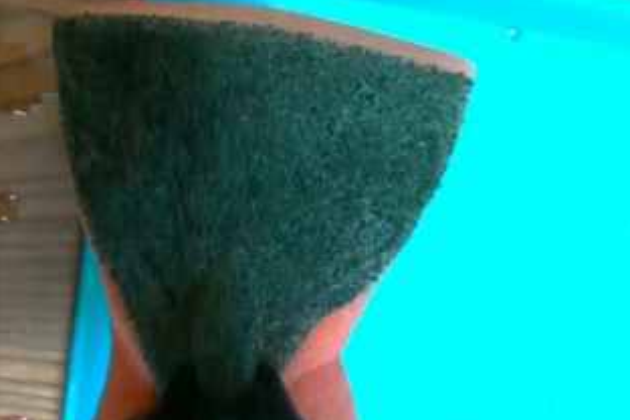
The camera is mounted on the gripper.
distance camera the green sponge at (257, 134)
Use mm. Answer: 87mm
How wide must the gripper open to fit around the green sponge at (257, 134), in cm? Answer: 4.7cm
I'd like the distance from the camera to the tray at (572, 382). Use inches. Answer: 10.0in
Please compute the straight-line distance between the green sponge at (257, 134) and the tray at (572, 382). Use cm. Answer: 23.2cm
